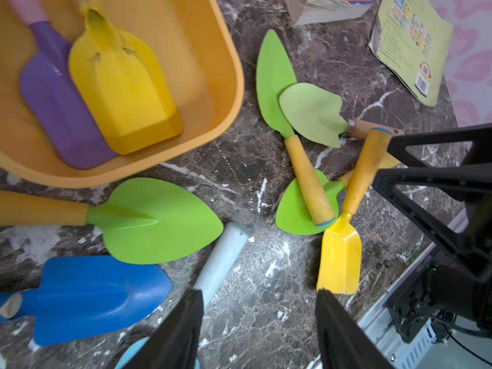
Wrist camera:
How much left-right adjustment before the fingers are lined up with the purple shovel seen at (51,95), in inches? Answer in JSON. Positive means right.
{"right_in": -6.3}
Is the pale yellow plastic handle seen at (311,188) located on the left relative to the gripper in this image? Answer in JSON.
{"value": false}
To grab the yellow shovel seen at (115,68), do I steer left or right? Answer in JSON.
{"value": "left"}
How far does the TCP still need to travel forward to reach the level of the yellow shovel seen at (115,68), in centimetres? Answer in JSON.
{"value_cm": 12.0}
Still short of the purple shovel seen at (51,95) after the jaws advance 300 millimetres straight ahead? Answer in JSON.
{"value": false}
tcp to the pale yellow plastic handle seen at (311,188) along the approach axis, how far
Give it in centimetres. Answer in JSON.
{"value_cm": 14.0}
